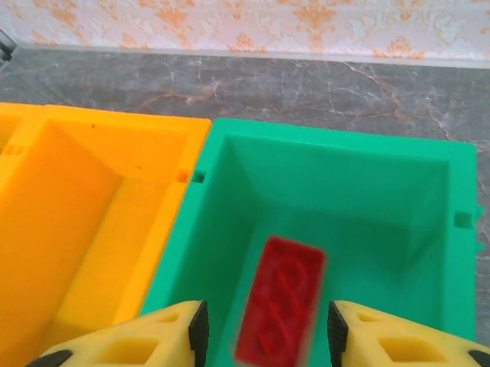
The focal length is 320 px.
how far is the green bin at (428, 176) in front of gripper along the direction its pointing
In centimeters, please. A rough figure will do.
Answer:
Roughly 6 centimeters.
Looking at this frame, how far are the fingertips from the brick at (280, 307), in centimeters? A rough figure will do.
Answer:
About 8 centimeters.
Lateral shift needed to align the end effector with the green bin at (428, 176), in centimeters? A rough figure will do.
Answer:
7 centimeters right.
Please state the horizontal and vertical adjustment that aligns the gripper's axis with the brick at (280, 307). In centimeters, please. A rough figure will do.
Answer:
1 centimeter right, 6 centimeters down.
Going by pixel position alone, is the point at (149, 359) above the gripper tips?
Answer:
No.
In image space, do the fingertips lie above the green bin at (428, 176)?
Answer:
No.
